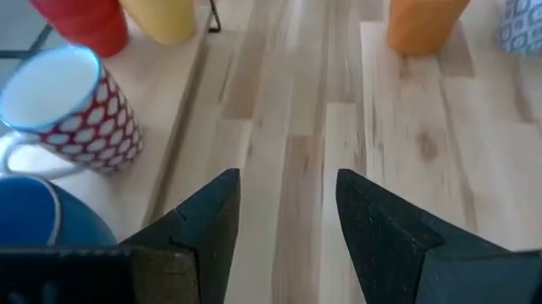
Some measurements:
Input: If the image were rotated a full 360 degrees, which side would the patterned mug at (541, 14) be on, left or right?
A. right
B. left
Output: A
Input: Is it true that the blue mug at (21, 213) is anywhere but the right half of the image?
A. no
B. yes
Output: B
Input: Within the frame, could more equal-width items be lined up side by side to the left of the red-patterned white mug at (48, 100) than to its right?
A. no
B. yes
Output: A
Input: Swiping the red-patterned white mug at (48, 100) away from the gripper: right or left, from the camera's view?
A. right
B. left
Output: B
Input: Measuring horizontal pixel position from the image's left edge, is the patterned mug at (541, 14) farther from that edge than the blue mug at (21, 213)?
A. yes
B. no
Output: A
Input: When handing tools across in bottom-to-top image order, which of the patterned mug at (541, 14) or the red-patterned white mug at (48, 100) passes over first?
A. the red-patterned white mug
B. the patterned mug
Output: A
